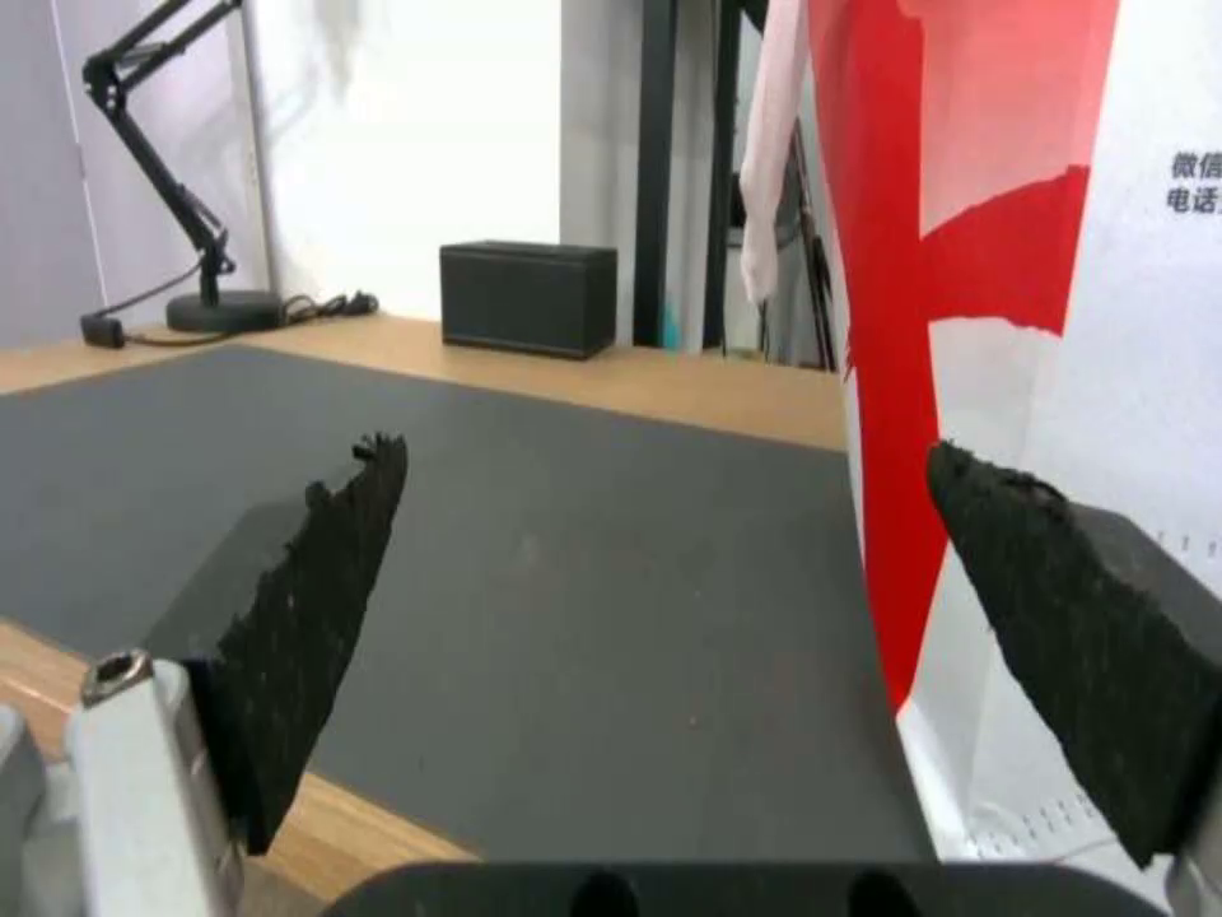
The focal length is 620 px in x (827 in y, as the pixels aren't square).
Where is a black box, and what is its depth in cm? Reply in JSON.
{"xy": [530, 298], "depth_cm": 76.3}
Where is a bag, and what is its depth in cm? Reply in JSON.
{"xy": [1020, 254], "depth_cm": 17.0}
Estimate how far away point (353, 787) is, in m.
0.234
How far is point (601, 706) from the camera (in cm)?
27.0
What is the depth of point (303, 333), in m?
0.844
